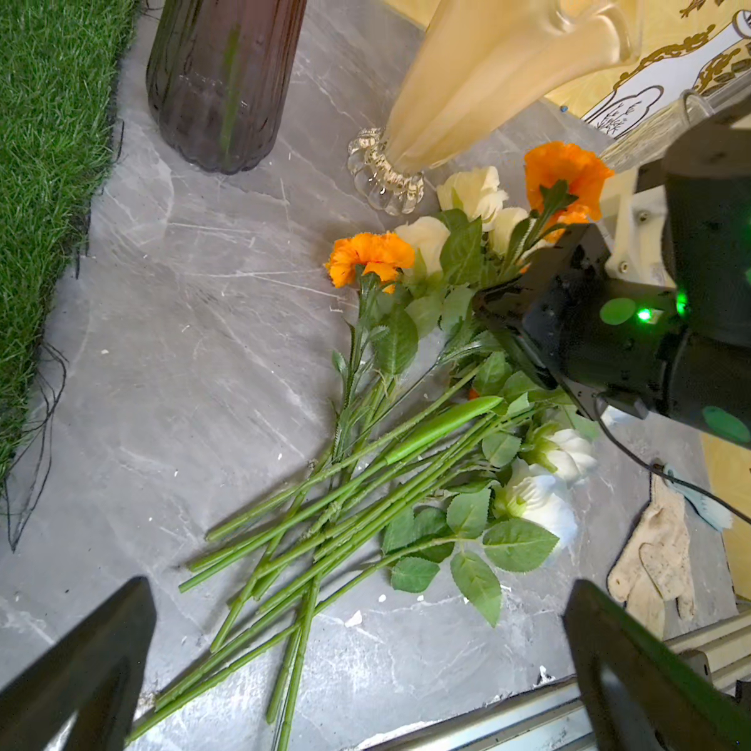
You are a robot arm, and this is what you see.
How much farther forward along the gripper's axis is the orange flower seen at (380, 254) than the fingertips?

29.5 cm.

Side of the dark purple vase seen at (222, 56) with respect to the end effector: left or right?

Left.

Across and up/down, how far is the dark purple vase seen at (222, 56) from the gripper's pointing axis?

8.4 cm to the left and 13.2 cm up.

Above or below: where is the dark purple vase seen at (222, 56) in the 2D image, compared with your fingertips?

Above.

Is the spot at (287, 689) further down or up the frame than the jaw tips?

Down.

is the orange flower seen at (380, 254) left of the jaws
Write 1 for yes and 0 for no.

0

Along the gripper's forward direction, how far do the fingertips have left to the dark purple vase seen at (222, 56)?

26.2 cm.

